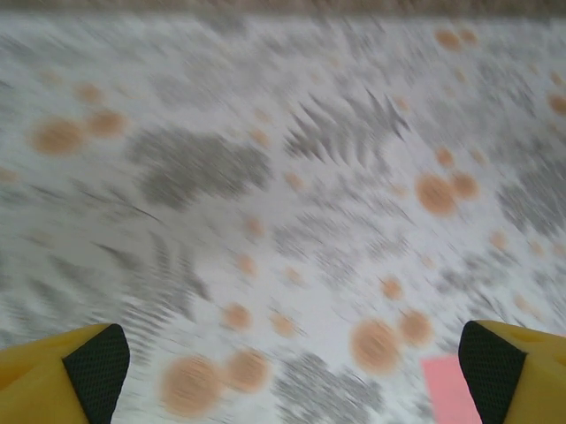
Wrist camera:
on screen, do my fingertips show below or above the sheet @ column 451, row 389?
above

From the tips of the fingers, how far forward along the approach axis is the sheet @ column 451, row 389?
12.0 centimetres

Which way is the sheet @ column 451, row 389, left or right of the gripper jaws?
right

